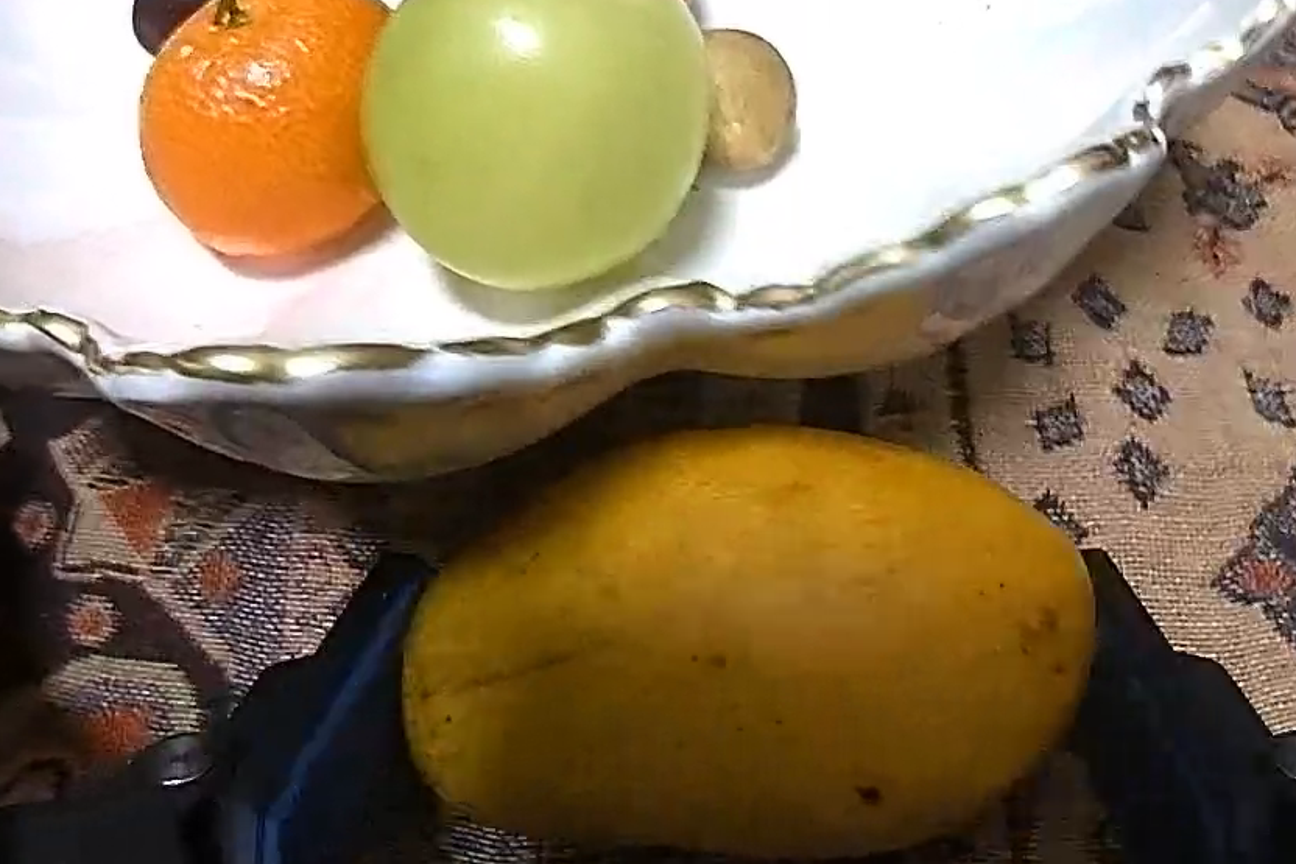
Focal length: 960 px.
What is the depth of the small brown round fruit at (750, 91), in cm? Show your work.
True size ≈ 2.3 cm
Opposite edges: (750, 33), (750, 173)
Size in the image = 173 - 33 = 140 px
Distance from the camera = focal length * true size / size in the image = 960 * 2.3 / 140 = 15.8 cm
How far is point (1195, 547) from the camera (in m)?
0.123
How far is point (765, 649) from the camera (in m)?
0.085
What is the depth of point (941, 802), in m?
0.085
